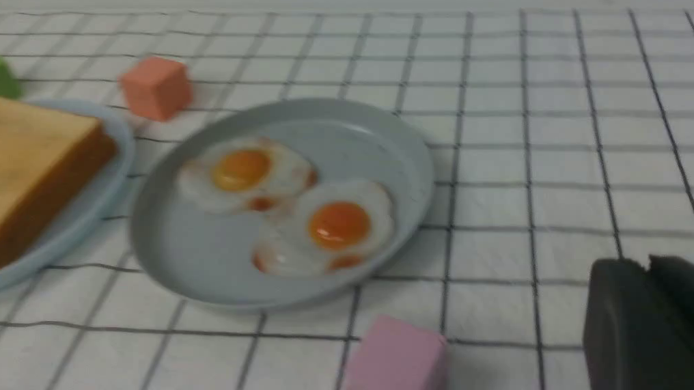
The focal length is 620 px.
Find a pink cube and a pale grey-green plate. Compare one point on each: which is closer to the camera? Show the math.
Pink cube: at (398, 360), depth: about 27.0 cm
Pale grey-green plate: at (192, 244), depth: about 37.5 cm
Depths: 27.0 < 37.5
Answer: pink cube
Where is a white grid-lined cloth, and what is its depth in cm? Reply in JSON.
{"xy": [614, 122], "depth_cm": 44.1}
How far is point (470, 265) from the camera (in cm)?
35.0
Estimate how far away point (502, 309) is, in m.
0.326
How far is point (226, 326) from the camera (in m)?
0.331
